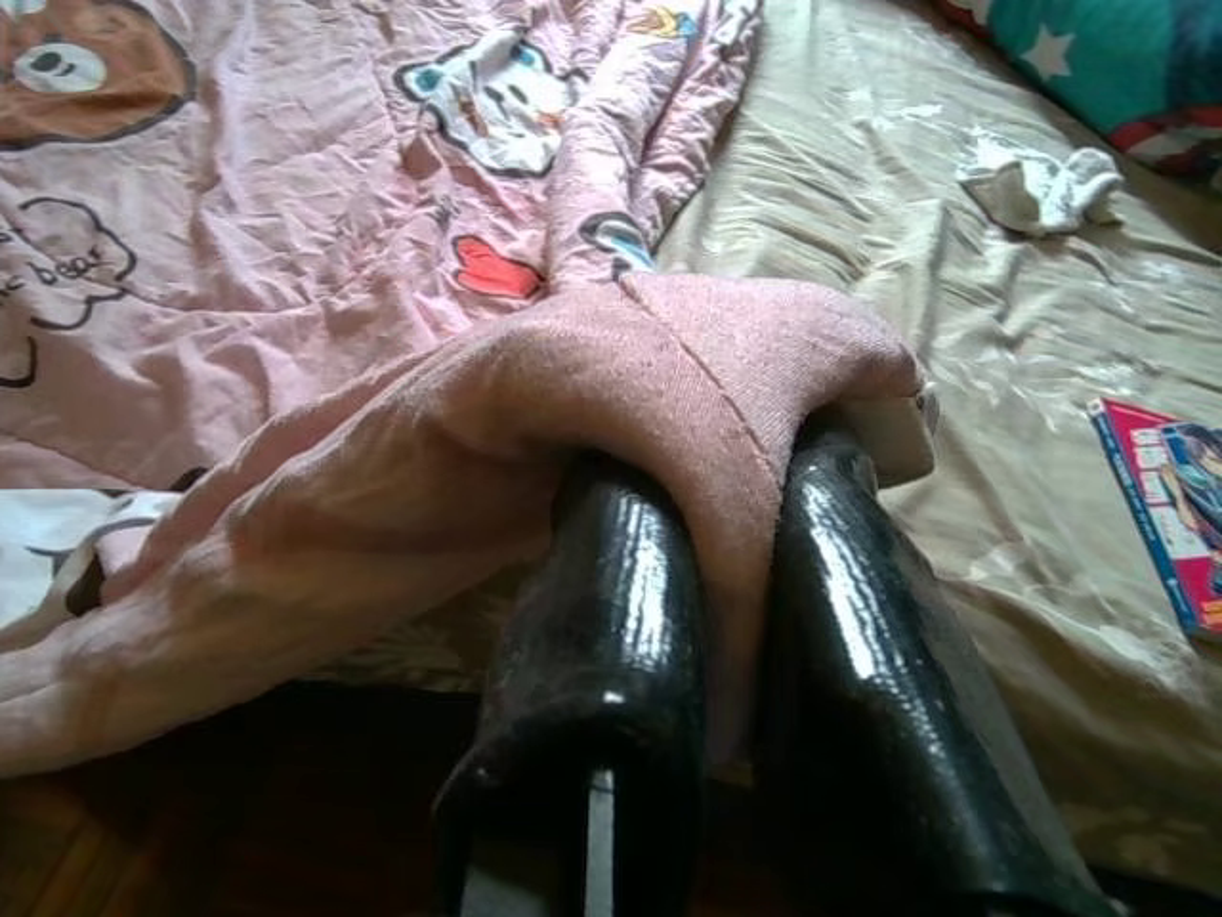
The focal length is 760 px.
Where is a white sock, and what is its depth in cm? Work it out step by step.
Pixel: (1039, 188)
Endpoints: (956, 176), (1108, 199)
Size in the image = sqrt((1108 - 956)**2 + (199 - 176)**2) = 154 px
Physical size ~ 16.1 cm
Depth = focal length * physical size / size in the image = 760 * 16.1 / 154 = 79.5 cm
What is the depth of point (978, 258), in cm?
69.1
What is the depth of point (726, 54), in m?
0.72
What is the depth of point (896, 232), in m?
0.67
